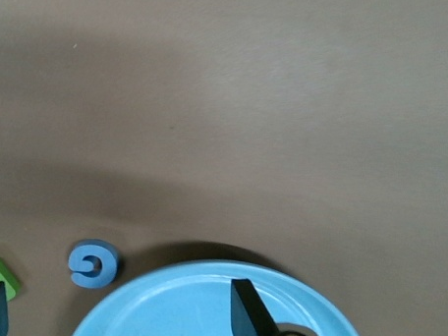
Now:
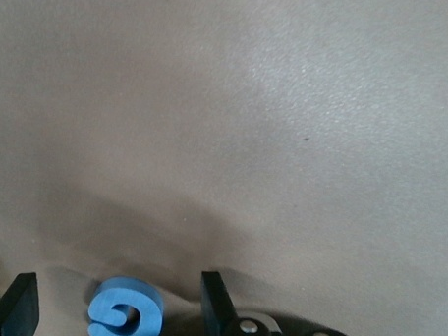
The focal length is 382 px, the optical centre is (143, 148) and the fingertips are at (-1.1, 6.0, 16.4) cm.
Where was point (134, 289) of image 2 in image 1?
[93, 244]
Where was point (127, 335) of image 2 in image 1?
[96, 276]
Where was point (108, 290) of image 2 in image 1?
[77, 248]
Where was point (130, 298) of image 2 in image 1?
[92, 250]
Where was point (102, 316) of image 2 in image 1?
[78, 267]
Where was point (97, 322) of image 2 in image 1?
[76, 271]
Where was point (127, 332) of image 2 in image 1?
[96, 274]
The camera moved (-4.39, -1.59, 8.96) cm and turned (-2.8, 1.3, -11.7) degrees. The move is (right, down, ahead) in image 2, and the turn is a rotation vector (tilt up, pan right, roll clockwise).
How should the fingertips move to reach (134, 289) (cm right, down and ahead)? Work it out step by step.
Match in image 1: (93, 244)
Lens distortion: small
Without the rotation = (93, 244) rotated by (2.8, -1.3, 11.7) degrees = (68, 212)
Shift in y = 212 - 289 = -77 px
Pixels from centre = 212 - 148 = 64 px
Depth = (focal length × move down - pixels from centre × move ahead) / shift = (382 × (-1.59) - 64 × 8.96) / (-77) = (-607.38 - 573.44) / (-77) = -1180.82 / (-77) = 15.3 cm
Right of the camera = (x - centre x) × depth / focal length = (134 - 143) × 15.3 / 382 = -0.4 cm
Down from the camera = (y - centre y) × depth / focal length = (289 - 148) × 15.3 / 382 = 5.6 cm
Offset = (right, down, depth) - fingertips = (-0.4, 5.6, 15.3) - (-1.1, 6.0, 16.4) = (0.7, -0.4, -1.1) cm
Between the fingers? yes
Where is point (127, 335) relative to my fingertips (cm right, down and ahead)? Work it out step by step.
Match in image 1: (96, 276)
Lens distortion: small
Without the rotation = (96, 276) rotated by (2.8, -1.3, 11.7) degrees = (65, 243)
Shift in y = 243 - 335 = -92 px
Pixels from centre = 243 - 148 = 95 px
Depth = (focal length × move down - pixels from centre × move ahead) / shift = (382 × (-1.59) - 95 × 8.96) / (-92) = (-607.38 - 851.2) / (-92) = -1458.58 / (-92) = 15.9 cm
Right of the camera = (x - centre x) × depth / focal length = (127 - 143) × 15.9 / 382 = -0.7 cm
Down from the camera = (y - centre y) × depth / focal length = (335 - 148) × 15.9 / 382 = 7.8 cm
Offset = (right, down, depth) - fingertips = (-0.7, 7.8, 15.9) - (-1.1, 6.0, 16.4) = (0.4, 1.8, -0.5) cm
Between the fingers? no
